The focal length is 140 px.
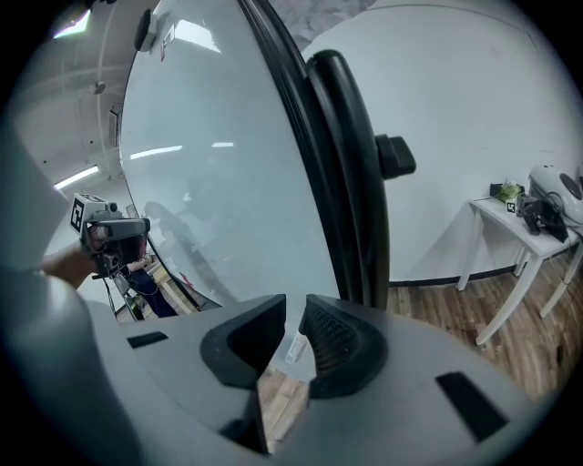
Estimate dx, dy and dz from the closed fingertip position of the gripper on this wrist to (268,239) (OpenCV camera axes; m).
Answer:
(-0.018, -0.044, 0.025)

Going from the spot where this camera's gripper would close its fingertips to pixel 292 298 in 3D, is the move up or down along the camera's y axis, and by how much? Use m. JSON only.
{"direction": "down", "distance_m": 0.033}

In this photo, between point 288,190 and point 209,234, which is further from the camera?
point 209,234

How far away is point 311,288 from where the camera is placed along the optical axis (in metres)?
0.137

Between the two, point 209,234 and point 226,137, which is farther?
point 209,234

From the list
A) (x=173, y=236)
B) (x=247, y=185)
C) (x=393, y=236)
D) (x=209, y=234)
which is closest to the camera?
(x=247, y=185)

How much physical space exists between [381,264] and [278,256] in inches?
3.66

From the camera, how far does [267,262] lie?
0.150 m

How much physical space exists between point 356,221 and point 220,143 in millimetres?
129

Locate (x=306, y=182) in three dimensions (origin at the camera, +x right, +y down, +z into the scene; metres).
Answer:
(0.008, -0.032, 0.089)

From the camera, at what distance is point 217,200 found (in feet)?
0.460

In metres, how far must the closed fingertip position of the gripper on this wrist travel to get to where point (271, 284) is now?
0.067

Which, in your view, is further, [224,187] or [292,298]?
[292,298]

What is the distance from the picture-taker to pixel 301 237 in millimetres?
113

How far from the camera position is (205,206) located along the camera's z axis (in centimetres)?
15.6

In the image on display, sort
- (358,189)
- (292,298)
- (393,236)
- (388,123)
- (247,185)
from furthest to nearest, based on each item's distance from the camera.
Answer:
(393,236), (388,123), (292,298), (247,185), (358,189)

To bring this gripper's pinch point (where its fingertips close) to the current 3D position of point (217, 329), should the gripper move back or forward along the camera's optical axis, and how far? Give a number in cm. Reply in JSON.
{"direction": "back", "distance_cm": 5.7}

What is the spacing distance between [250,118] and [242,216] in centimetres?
8.7

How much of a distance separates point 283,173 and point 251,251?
9.8cm

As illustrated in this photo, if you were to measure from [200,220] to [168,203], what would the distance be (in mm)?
133

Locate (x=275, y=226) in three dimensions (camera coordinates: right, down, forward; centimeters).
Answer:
(-1.6, -0.4, 12.0)

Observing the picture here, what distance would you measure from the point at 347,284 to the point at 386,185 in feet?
2.928

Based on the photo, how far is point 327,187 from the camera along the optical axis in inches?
3.03

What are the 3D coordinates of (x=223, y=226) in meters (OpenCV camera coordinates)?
(-0.086, -0.005, 0.156)

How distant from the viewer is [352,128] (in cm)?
5.2

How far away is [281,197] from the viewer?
0.339 feet

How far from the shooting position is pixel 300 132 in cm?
7.0
